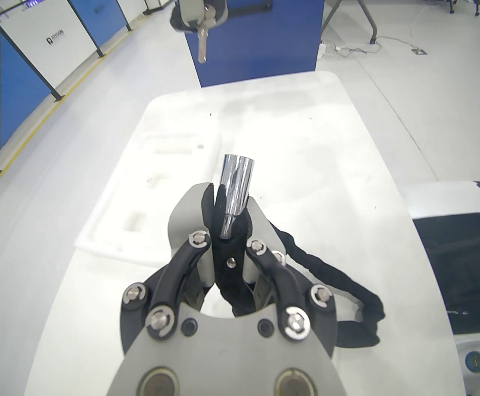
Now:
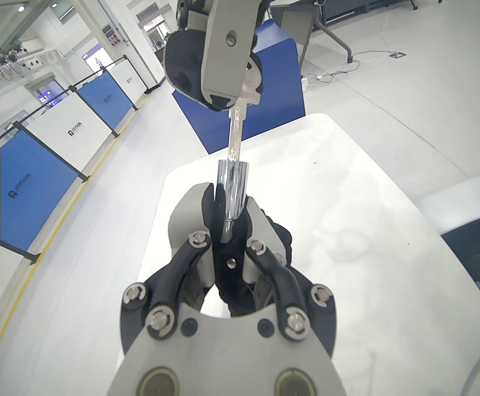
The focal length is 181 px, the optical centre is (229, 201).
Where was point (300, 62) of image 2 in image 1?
[323, 25]
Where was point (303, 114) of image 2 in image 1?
[313, 69]
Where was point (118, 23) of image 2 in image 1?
out of view
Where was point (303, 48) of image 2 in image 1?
[330, 12]
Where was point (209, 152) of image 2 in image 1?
[202, 86]
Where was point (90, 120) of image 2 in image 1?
[74, 30]
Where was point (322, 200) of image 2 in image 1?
[307, 155]
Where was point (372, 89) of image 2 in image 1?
[384, 77]
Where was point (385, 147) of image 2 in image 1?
[377, 137]
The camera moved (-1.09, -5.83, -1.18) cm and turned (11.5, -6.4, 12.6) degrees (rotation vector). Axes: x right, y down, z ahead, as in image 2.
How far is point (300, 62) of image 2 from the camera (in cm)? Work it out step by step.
Match in image 1: (323, 25)
Lens distortion: too large to triangulate
Depth ≈ 191.9 cm
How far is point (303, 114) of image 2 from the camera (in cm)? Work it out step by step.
Match in image 1: (313, 69)
Lens distortion: too large to triangulate
Depth ≈ 62.5 cm
